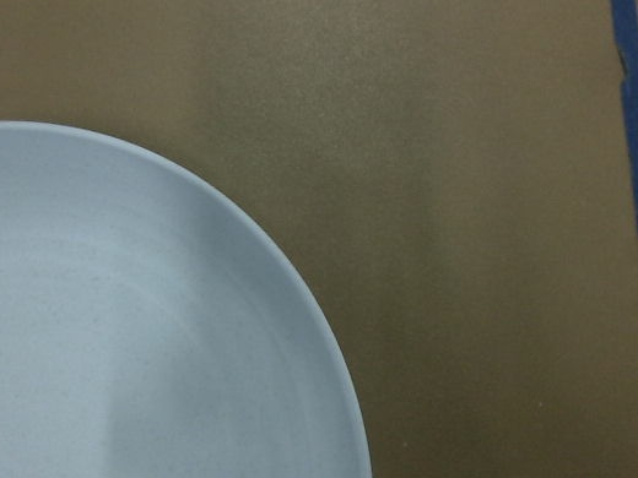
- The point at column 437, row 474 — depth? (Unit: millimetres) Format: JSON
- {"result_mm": 182}
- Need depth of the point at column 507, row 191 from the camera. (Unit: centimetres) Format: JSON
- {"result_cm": 20.3}
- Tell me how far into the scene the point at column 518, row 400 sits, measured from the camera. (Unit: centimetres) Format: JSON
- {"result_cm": 18.7}
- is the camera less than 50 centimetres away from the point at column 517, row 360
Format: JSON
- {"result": true}
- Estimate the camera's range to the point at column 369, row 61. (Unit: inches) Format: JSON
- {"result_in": 8.5}
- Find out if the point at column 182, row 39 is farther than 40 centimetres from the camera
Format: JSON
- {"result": false}
